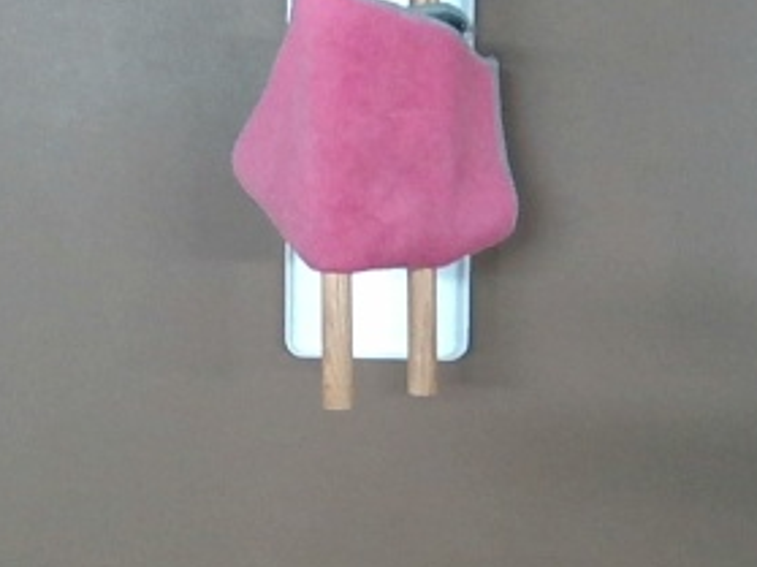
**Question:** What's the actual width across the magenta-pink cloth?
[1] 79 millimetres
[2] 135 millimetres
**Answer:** 2

